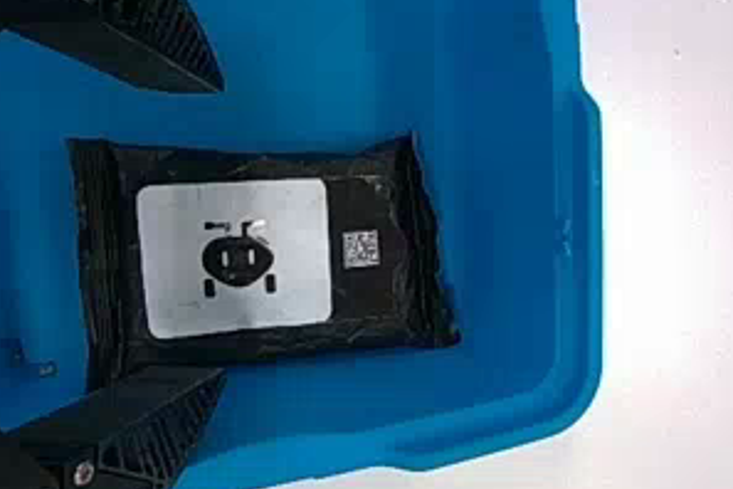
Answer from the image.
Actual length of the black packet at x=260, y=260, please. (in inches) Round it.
5 inches
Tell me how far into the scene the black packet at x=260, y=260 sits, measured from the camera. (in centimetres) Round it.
21 centimetres
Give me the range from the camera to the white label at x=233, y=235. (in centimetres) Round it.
20 centimetres
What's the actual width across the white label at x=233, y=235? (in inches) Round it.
3 inches
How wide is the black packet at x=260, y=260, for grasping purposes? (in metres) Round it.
0.08 metres
